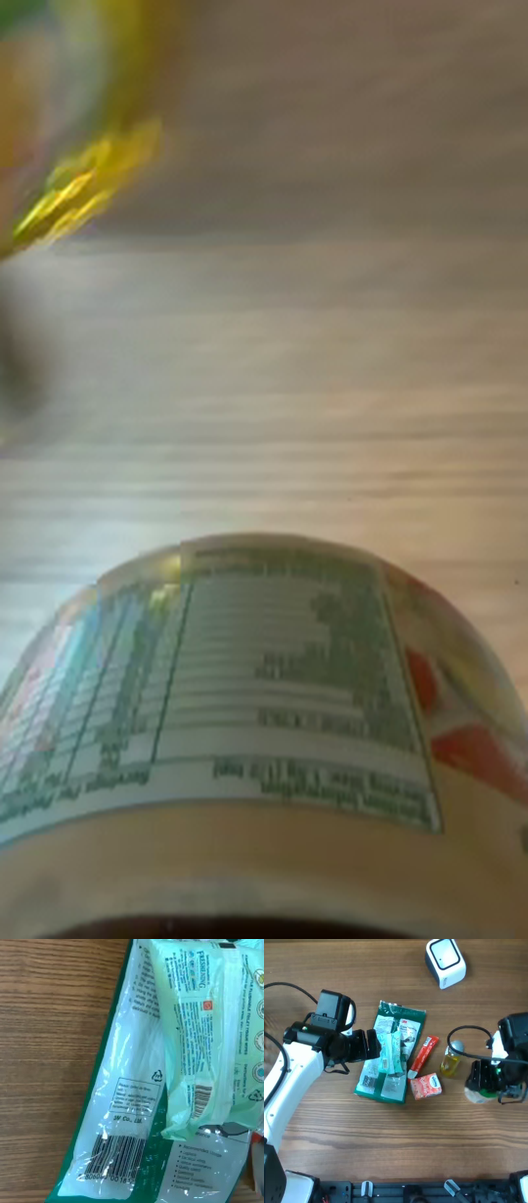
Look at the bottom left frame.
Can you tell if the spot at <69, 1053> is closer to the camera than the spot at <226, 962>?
Nope

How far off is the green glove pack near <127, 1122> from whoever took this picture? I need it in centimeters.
About 20.7 centimeters

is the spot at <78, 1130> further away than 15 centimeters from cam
Yep

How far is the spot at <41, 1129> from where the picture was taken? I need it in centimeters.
About 21.0 centimeters

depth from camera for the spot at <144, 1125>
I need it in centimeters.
About 21.2 centimeters

